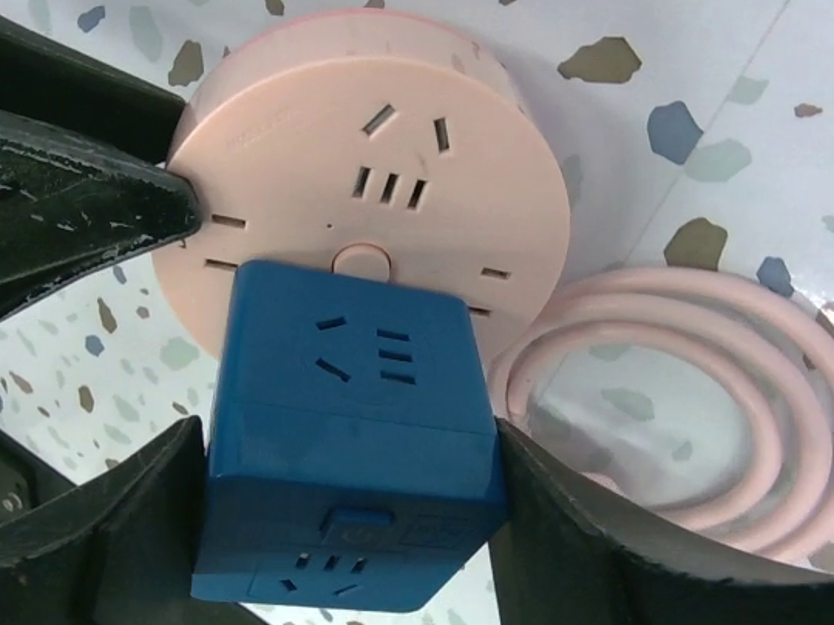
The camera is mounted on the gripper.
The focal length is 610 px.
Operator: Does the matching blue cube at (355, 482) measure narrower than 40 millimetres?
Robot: no
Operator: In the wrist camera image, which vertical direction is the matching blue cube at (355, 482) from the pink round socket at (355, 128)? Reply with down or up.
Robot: down
